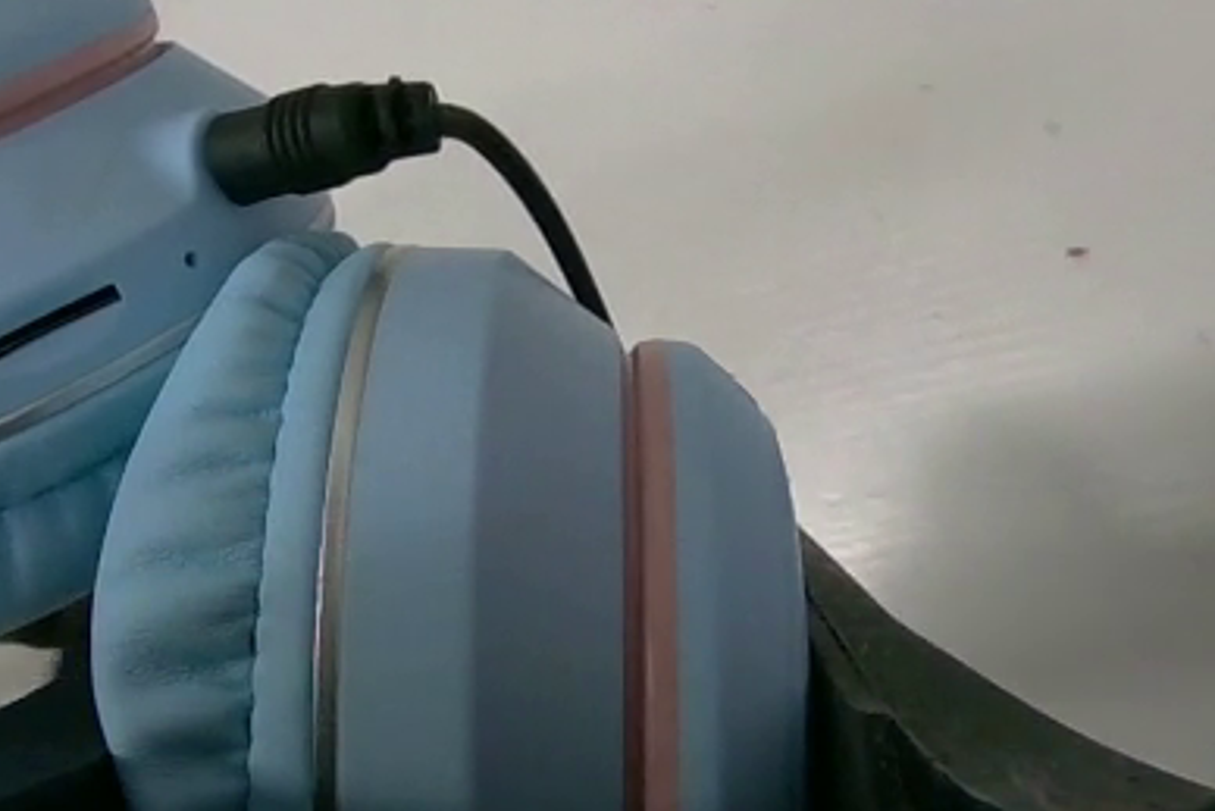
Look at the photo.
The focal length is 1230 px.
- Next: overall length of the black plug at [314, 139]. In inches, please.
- 0.9 in
